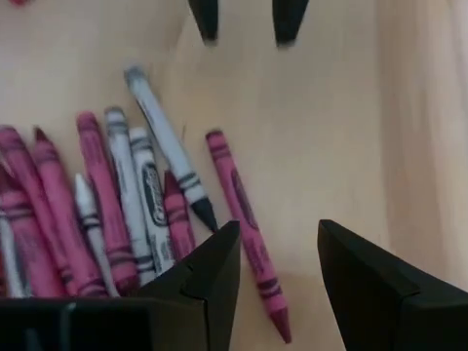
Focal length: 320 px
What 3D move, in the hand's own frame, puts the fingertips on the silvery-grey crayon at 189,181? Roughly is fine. Estimate: 4 centimeters to the left, 1 centimeter up and 3 centimeters forward.
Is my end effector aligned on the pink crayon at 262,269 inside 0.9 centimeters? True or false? false
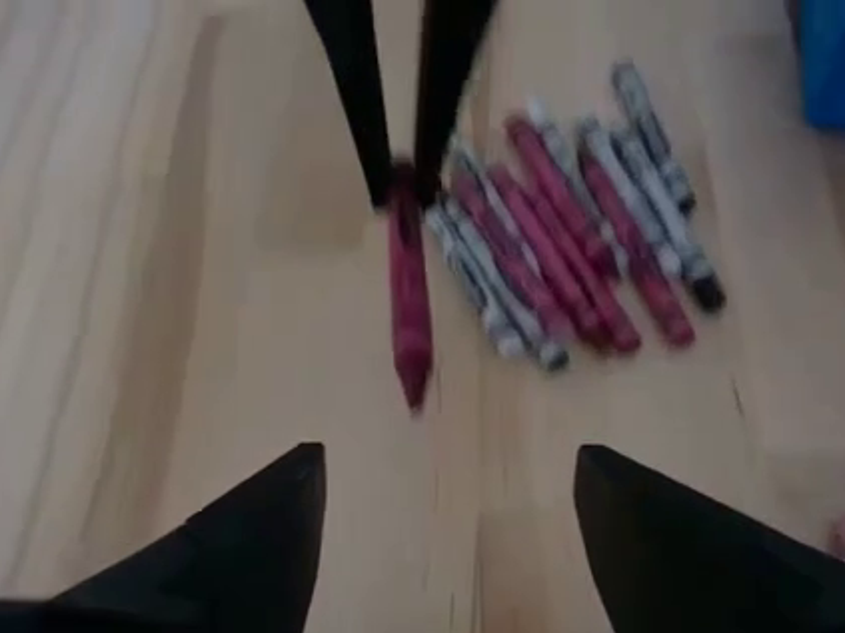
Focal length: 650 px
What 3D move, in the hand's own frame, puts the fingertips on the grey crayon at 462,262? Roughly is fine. Estimate: 1 centimeter to the right, 1 centimeter up and 15 centimeters forward.
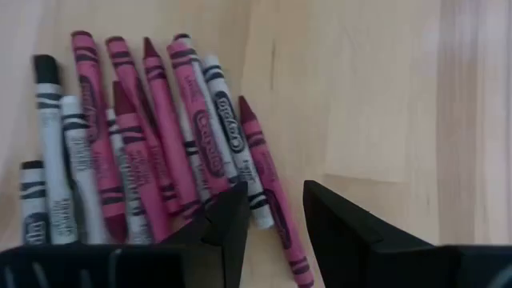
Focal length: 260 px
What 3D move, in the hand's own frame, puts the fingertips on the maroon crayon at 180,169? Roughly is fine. Estimate: 4 centimeters to the left, 1 centimeter up and 0 centimeters forward.
